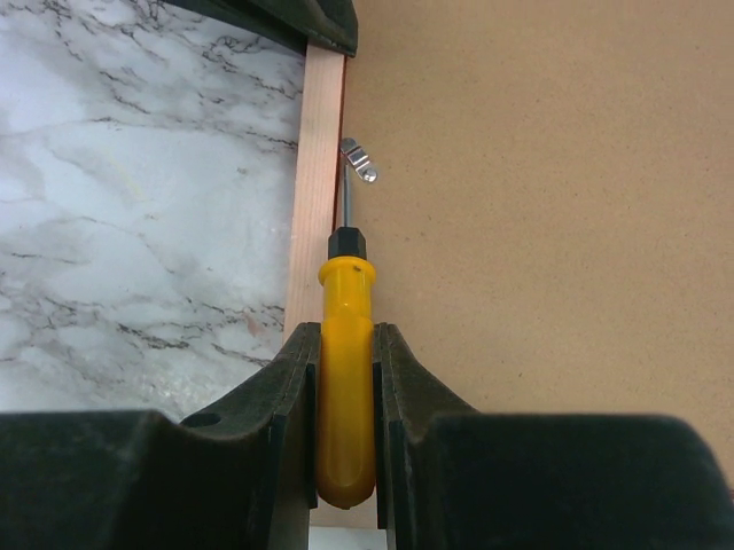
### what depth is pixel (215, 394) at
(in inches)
The depth of pixel (215, 394) is 7.4 inches.

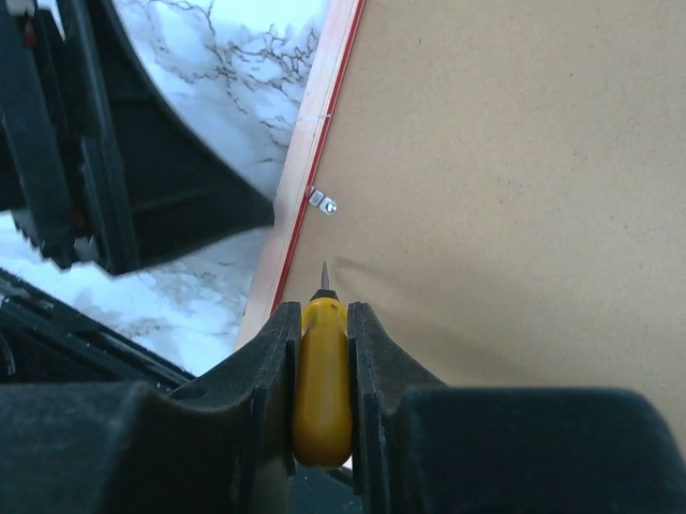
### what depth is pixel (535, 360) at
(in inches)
The depth of pixel (535, 360) is 8.5 inches.

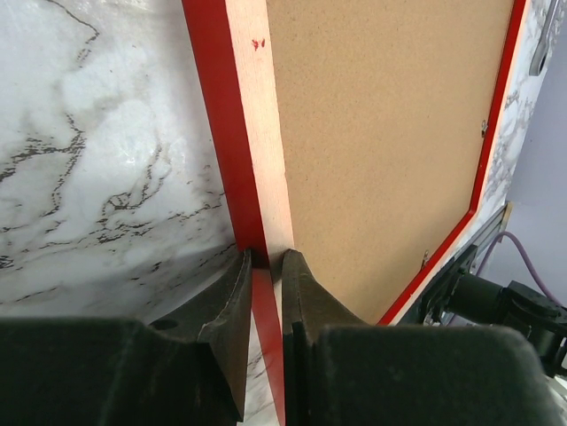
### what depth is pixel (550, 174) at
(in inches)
The depth of pixel (550, 174) is 24.4 inches.

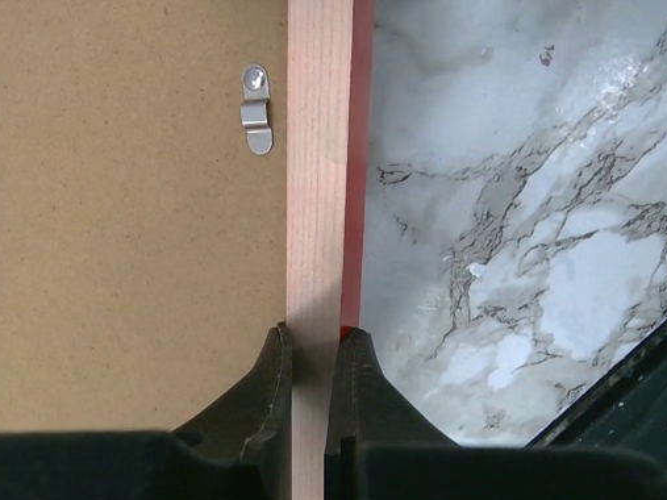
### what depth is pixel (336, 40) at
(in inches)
The depth of pixel (336, 40) is 4.6 inches.

